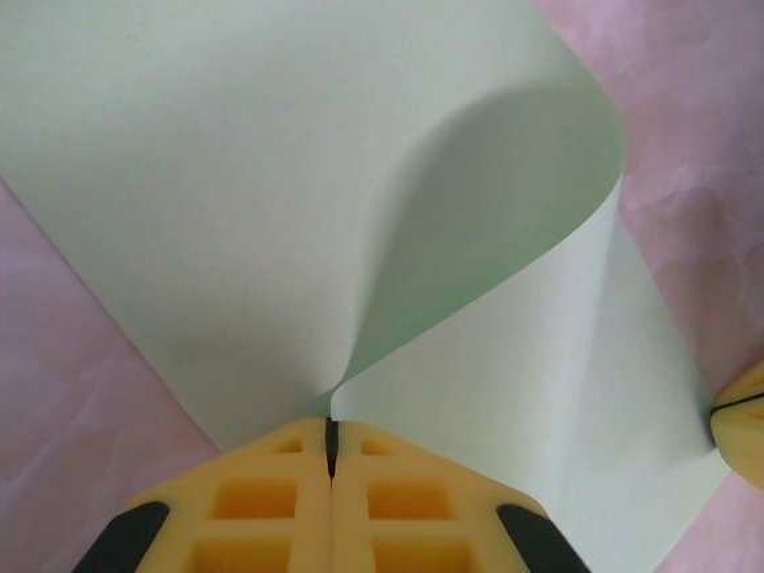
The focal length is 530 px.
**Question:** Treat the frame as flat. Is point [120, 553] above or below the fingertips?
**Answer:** below

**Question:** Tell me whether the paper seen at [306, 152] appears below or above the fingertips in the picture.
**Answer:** above

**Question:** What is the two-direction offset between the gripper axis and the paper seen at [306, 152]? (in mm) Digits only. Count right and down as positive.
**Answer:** -5, -47

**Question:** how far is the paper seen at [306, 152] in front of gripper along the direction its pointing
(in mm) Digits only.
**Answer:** 24

